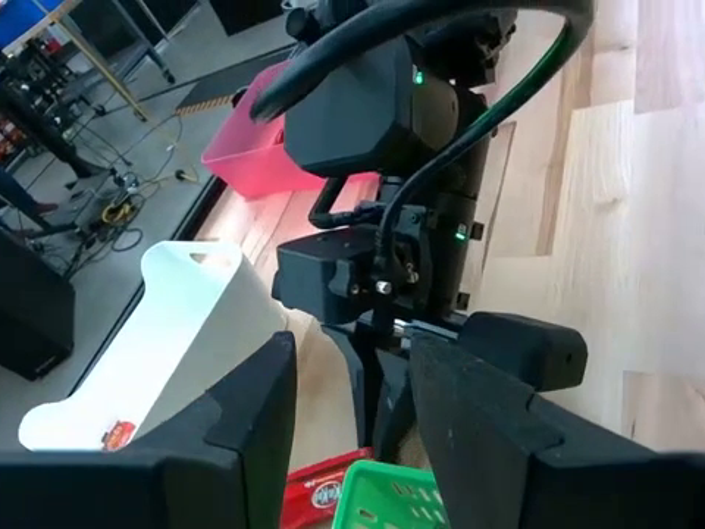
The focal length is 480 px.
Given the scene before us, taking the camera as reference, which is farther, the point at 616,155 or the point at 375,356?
the point at 616,155

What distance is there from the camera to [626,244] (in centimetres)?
31.3

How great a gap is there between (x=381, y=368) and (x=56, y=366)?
7.795ft

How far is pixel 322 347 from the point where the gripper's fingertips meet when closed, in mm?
264

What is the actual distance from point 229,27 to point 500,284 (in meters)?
4.682

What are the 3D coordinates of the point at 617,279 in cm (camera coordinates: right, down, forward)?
(15.9, 0.9, 30.0)

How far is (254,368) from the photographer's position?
3.29 inches

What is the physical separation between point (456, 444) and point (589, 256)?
27.5 cm

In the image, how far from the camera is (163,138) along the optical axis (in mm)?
3437

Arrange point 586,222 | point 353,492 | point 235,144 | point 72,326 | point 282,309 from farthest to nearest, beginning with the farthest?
point 72,326 > point 235,144 > point 282,309 > point 586,222 > point 353,492

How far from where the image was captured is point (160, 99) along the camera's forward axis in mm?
4074

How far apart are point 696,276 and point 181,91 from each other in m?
4.314

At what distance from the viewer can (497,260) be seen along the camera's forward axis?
34.8 cm

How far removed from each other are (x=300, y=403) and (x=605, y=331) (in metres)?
0.203

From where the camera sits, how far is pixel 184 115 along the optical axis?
3559 millimetres

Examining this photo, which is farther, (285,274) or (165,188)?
(165,188)

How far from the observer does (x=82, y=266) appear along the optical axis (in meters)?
2.737

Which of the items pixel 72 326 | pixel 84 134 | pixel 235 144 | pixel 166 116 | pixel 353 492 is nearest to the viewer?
pixel 353 492

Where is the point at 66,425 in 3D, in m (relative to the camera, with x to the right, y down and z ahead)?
(-0.231, 0.130, 0.363)

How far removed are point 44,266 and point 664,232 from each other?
2867 mm

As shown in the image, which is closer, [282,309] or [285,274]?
[285,274]

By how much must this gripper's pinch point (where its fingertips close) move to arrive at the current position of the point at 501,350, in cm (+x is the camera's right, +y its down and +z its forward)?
(6.2, 1.6, 9.7)

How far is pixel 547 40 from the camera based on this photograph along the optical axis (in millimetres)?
494

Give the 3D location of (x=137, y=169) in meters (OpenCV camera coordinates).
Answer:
(-1.553, -0.683, 3.299)

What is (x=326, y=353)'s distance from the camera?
0.363m

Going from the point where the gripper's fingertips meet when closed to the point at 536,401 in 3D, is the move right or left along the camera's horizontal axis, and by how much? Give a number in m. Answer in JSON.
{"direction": "right", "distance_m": 0.027}

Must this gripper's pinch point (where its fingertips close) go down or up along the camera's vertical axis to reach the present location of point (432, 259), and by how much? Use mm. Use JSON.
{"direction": "up", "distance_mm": 23}
